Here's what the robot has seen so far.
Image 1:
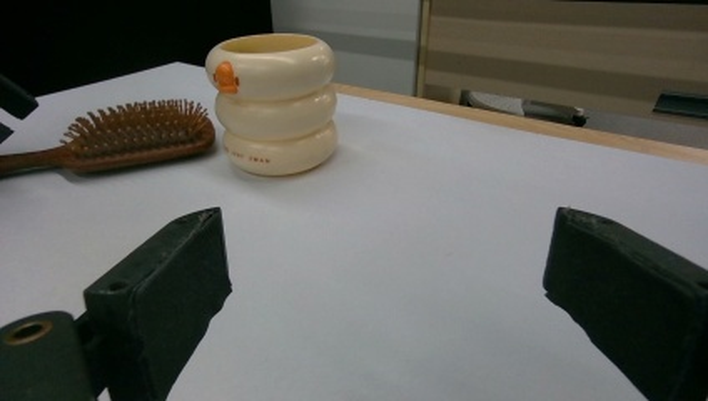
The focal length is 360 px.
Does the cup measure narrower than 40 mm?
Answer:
no
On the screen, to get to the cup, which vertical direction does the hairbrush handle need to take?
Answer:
up
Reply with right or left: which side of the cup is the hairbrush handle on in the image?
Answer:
left
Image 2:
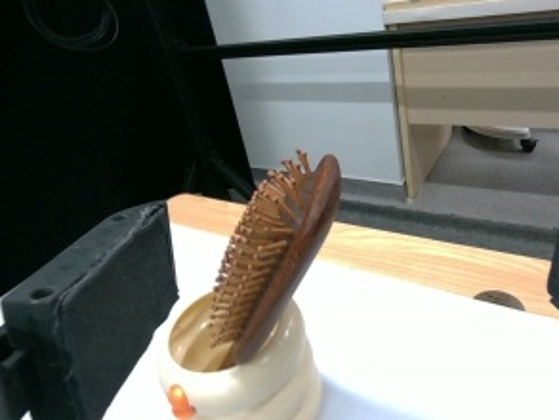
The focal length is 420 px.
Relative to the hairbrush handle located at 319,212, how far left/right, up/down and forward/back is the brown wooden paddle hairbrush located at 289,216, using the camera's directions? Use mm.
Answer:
left by 15, down by 2, forward by 7
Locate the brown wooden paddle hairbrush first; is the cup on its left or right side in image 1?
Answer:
right
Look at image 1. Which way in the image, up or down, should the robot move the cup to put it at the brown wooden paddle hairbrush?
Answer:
down
